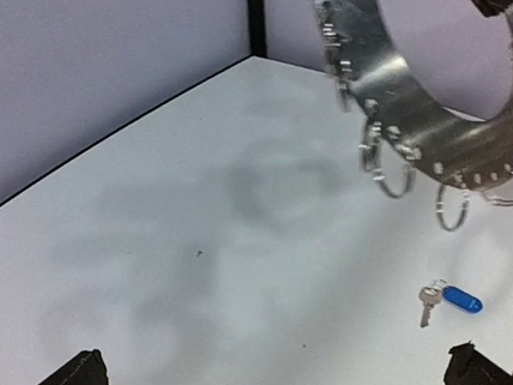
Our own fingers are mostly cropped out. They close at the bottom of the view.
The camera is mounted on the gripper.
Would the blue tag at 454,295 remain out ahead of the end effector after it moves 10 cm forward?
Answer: Yes
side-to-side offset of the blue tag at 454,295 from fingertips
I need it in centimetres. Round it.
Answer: right: 20
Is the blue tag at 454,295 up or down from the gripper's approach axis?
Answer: down
